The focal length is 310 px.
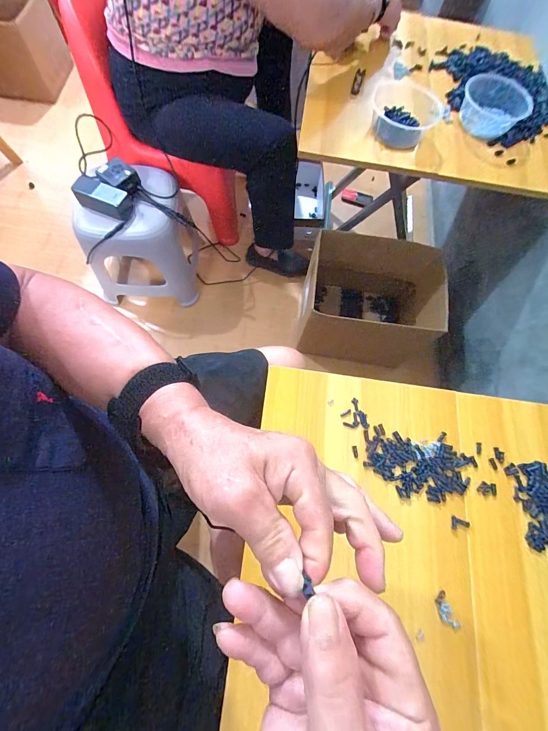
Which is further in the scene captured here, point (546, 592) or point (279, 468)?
point (546, 592)

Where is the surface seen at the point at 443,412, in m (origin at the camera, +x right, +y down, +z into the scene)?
(0.257, 0.071, 0.468)

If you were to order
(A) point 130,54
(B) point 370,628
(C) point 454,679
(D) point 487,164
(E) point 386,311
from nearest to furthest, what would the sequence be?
(B) point 370,628, (C) point 454,679, (D) point 487,164, (A) point 130,54, (E) point 386,311

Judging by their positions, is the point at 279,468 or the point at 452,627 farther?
the point at 452,627

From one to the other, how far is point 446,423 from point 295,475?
14.88 inches

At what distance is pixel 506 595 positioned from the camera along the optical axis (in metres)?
0.385

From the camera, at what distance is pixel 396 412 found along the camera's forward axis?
46.3 cm

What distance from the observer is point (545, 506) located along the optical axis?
0.427 metres

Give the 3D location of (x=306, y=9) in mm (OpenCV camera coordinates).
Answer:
(68, -751, 653)

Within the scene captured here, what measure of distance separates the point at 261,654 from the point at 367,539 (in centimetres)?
8.2

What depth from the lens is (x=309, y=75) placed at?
808mm

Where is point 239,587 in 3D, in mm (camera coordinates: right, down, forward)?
(-19, 120, 167)

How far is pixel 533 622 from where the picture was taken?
37.4 centimetres

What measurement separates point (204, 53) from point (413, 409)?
944 millimetres

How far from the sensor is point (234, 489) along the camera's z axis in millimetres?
167

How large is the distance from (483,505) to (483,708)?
8.56 inches

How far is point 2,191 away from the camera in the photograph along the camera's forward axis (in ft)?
4.091

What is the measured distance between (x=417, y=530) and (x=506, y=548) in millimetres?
116

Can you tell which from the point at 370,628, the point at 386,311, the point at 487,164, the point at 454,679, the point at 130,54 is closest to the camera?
the point at 370,628

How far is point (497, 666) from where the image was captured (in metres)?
0.363

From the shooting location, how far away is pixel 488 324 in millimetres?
837

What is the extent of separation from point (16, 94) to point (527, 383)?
8.219 ft

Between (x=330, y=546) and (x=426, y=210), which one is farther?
(x=426, y=210)
